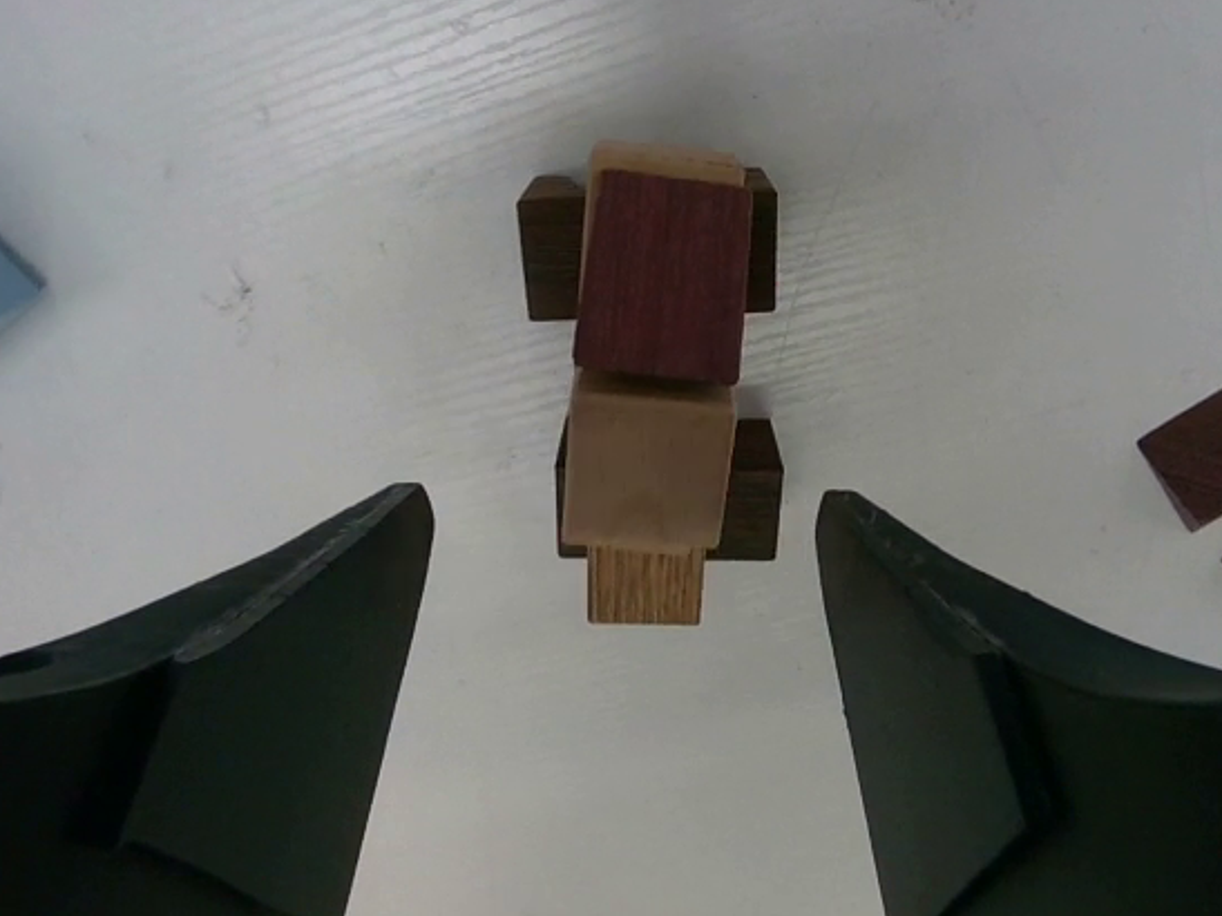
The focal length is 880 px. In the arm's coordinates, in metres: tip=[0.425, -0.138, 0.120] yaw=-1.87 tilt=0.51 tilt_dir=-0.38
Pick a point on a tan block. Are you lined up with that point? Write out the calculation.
Tan block: pixel (648, 472)
Where the gripper would land: (622, 476)
Offset right in the picture ≈ 0.005 m
Offset up in the picture ≈ 0.001 m
Picture right, in the arm's axes = (cos(yaw), sin(yaw)) = (cos(-1.87), sin(-1.87)) = (-0.295, -0.956)
Picture up, in the arm's axes = (-sin(yaw), cos(yaw)) = (0.956, -0.295)
Move = offset right × picture right + offset up × picture up = 0.005 × (-0.295, -0.956) + 0.001 × (0.956, -0.295) = (-0.001, -0.005) m
New position = tip + move = (0.425, -0.138) + (-0.001, -0.005) = (0.424, -0.143) m
Length of the move = √((-0.001)² + (-0.005)²) = 0.005 m
Lined up (within 0.02 m)? 0.005 < 0.02, so yes
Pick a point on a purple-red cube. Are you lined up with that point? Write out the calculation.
Purple-red cube: pixel (664, 271)
Where the gripper would land: (622, 476)
Offset right in the picture ≈ 0.008 m
Offset up in the picture ≈ 0.035 m
Picture right, in the arm's axes = (cos(yaw), sin(yaw)) = (cos(-1.87), sin(-1.87)) = (-0.295, -0.956)
Picture up, in the arm's axes = (-sin(yaw), cos(yaw)) = (0.956, -0.295)
Move = offset right × picture right + offset up × picture up = 0.008 × (-0.295, -0.956) + 0.035 × (0.956, -0.295) = (0.031, -0.018) m
New position = tip + move = (0.425, -0.138) + (0.031, -0.018) = (0.456, -0.156) m
Length of the move = √(0.031² + (-0.018)²) = 0.036 m
Lined up (within 0.02 m)? 0.036 ≥ 0.02, so no
